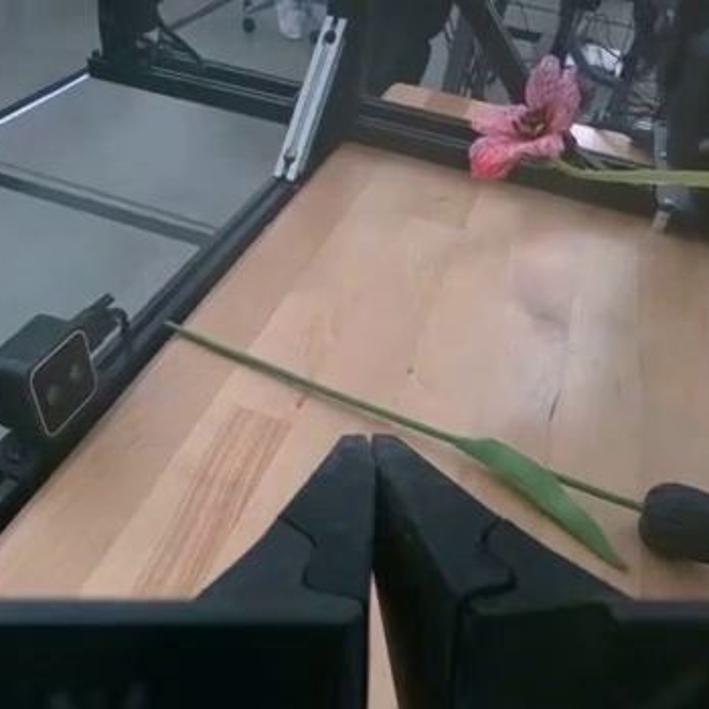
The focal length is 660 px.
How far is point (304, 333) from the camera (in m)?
0.42
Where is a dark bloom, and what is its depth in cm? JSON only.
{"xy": [695, 521], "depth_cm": 30.3}
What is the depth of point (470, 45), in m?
0.56
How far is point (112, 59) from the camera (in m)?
0.67
